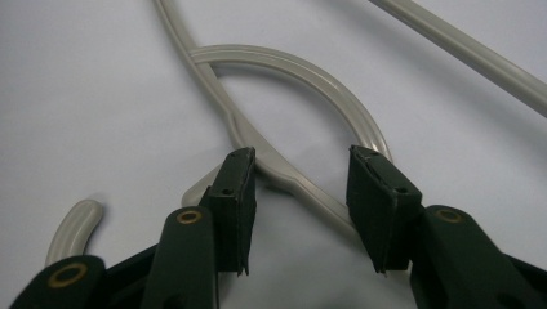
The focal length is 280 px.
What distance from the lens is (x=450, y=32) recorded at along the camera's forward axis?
119mm

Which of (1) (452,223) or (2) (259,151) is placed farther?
(2) (259,151)

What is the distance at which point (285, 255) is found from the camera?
0.089 meters

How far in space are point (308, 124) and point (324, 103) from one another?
12 mm

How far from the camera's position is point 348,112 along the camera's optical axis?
0.331ft

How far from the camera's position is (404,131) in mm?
124

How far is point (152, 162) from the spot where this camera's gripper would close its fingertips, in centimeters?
6.1

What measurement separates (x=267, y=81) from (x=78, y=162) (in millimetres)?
89

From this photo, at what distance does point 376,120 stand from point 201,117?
2.98 inches

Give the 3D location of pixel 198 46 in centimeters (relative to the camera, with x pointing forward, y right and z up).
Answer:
(13.8, -3.8, 5.3)

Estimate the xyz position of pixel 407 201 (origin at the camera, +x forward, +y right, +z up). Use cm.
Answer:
(7.0, 3.3, -1.2)

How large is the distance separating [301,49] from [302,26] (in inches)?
0.63

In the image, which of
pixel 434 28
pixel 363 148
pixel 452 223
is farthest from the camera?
pixel 434 28

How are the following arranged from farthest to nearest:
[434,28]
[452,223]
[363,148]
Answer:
[434,28] → [363,148] → [452,223]

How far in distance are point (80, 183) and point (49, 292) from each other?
3.06 inches

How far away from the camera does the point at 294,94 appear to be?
0.117 metres

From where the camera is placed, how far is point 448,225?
66mm

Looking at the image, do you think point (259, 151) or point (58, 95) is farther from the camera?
point (58, 95)

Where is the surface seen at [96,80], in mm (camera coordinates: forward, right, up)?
(137, -87, 36)

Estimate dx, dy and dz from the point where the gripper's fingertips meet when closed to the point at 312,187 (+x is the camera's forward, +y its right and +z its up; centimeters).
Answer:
(-1.8, 0.4, -0.4)

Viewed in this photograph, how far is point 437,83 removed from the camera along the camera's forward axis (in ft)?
0.435

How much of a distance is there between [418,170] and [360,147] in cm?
4.3

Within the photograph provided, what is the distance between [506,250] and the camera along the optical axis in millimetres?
103

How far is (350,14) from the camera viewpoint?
0.497 feet

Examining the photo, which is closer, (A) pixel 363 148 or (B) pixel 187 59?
(A) pixel 363 148

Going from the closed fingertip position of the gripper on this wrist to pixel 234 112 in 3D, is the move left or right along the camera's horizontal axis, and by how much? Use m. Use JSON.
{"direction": "left", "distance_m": 0.025}

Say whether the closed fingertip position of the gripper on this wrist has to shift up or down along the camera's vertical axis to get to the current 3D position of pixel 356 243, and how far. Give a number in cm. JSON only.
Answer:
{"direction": "down", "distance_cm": 2.2}
